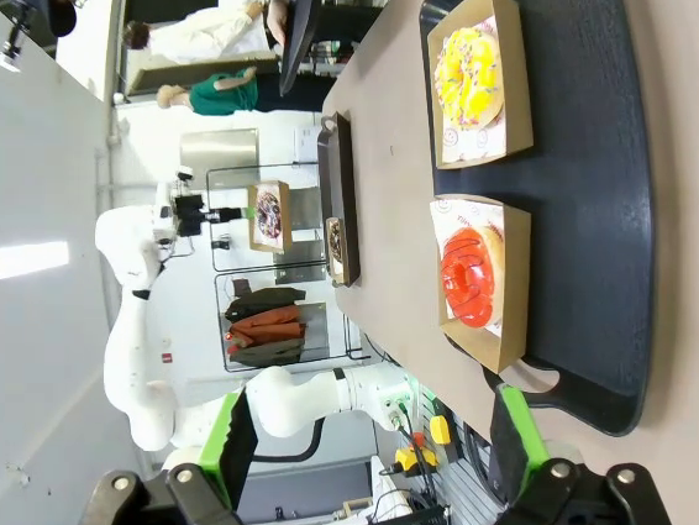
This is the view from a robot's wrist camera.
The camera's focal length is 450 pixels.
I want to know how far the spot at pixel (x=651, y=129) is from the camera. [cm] about 21.7 centimeters
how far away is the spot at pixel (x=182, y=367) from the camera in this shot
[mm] about 4051 millimeters
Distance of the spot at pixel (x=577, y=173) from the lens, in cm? about 28.4 centimeters
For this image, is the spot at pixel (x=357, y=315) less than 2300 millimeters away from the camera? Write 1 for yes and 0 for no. 1
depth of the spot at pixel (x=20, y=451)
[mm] about 1798 millimeters
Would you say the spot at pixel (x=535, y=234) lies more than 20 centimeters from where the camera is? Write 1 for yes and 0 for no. 1
